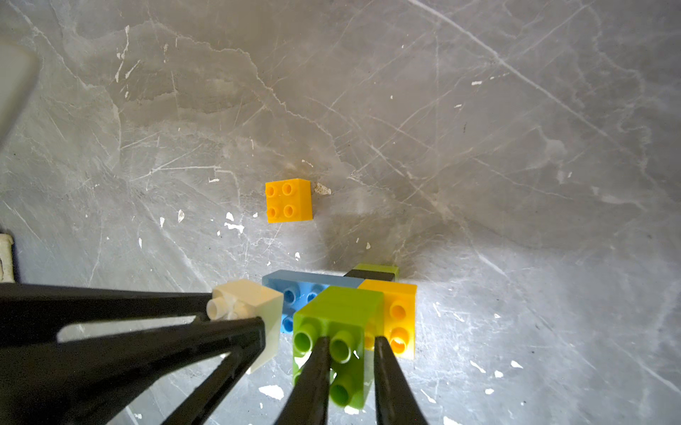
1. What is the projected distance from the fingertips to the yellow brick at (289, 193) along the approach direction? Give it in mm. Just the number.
98
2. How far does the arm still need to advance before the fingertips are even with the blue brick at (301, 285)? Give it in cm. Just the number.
4.2
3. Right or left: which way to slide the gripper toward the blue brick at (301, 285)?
left
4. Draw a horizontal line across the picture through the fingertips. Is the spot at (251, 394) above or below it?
below
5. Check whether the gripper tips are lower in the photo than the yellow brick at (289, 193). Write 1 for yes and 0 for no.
1
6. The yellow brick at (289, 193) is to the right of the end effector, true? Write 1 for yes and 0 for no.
0
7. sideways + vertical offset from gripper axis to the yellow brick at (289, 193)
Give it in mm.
45 left, then 22 up
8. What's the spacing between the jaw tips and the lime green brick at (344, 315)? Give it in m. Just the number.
0.015
